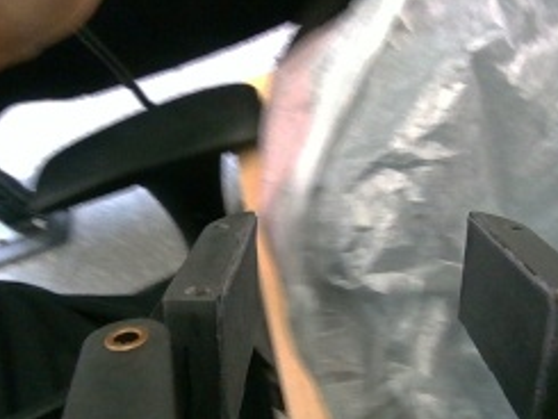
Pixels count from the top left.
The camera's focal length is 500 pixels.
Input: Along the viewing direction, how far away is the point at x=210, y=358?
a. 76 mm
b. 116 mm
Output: a.
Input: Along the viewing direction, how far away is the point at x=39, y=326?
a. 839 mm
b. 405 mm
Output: b.
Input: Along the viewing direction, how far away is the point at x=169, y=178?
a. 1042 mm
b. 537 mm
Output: b.
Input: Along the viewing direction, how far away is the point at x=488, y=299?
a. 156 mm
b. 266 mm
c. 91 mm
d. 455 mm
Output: c.
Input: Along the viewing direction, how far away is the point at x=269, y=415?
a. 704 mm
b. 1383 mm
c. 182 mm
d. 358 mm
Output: d.
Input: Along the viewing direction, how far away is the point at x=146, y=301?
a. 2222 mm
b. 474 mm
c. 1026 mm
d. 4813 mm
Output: b.
